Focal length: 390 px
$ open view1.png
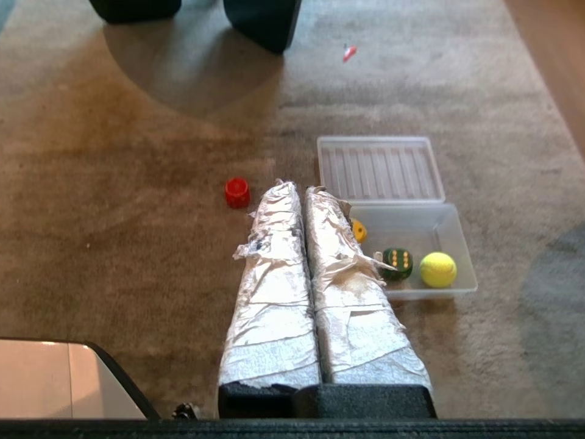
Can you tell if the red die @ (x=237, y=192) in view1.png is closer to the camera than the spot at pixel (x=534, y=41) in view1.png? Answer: Yes
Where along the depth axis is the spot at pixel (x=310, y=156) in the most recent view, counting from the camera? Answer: 93.8 centimeters
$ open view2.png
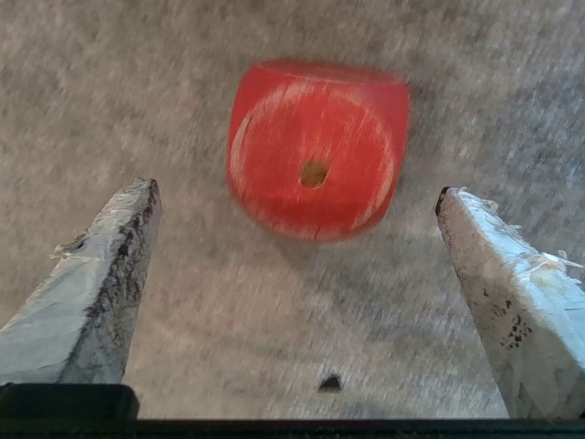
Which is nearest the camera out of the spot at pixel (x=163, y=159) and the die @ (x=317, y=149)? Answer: The die @ (x=317, y=149)
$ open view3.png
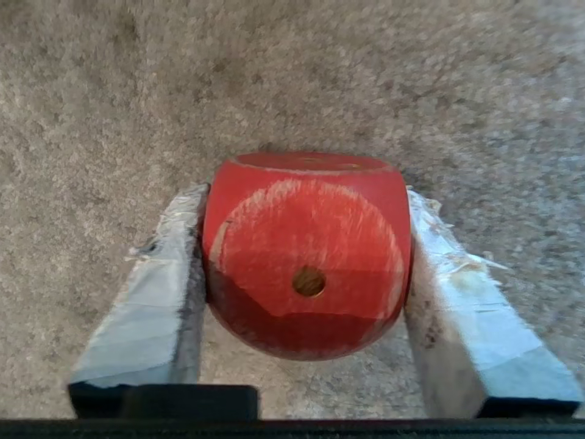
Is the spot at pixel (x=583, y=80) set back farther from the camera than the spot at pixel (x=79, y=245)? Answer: No
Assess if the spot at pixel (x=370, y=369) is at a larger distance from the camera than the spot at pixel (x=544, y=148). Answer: Yes
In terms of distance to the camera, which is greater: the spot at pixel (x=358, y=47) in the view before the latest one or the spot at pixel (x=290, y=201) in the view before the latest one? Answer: The spot at pixel (x=358, y=47) in the view before the latest one
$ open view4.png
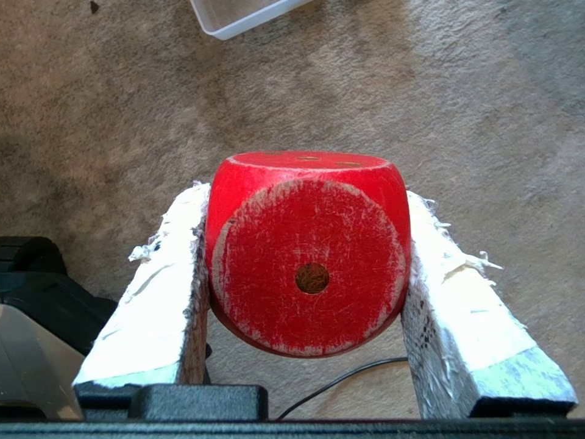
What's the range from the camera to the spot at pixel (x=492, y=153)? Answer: 56.7 centimeters
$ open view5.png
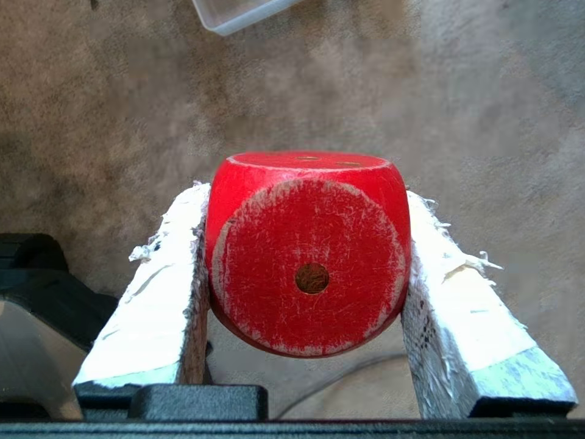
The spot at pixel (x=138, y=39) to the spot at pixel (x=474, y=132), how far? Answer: 47.3 centimeters
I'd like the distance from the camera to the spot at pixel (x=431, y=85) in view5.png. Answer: 54.3 centimeters
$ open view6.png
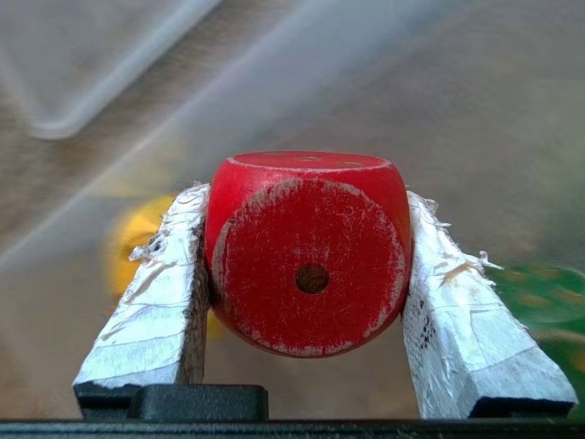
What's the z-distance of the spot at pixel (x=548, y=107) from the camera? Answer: 16.6 centimeters
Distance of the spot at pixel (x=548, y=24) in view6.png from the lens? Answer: 16.0 centimeters
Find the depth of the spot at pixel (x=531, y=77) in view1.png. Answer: 113.7 centimeters
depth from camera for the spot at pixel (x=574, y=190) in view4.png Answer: 58.7 centimeters
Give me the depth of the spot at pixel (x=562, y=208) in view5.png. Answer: 59.0 centimeters
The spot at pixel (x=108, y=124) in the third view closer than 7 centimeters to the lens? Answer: No
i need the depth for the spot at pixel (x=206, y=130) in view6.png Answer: 20.2 centimeters
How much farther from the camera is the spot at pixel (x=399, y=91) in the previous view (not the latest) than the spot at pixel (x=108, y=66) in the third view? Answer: 40.3 centimeters
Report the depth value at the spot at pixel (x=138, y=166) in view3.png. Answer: 14.9 centimeters
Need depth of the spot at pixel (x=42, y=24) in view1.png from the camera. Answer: 111.5 centimeters
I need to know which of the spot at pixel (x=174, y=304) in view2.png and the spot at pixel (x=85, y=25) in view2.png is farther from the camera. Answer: The spot at pixel (x=174, y=304) in view2.png
